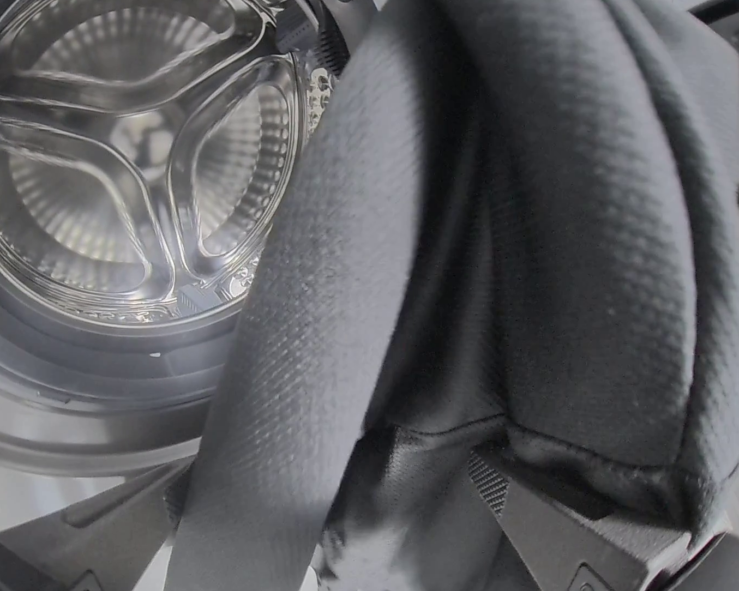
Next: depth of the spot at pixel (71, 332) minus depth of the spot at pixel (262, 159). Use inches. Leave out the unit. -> -11.4
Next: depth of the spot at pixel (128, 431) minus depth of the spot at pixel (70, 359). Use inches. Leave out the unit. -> 1.0
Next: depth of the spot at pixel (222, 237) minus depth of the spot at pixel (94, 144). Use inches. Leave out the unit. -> 8.4
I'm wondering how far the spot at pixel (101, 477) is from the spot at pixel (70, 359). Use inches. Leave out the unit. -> 3.9
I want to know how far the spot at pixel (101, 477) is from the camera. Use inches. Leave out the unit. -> 5.0
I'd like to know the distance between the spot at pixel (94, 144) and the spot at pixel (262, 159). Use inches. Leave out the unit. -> 10.0
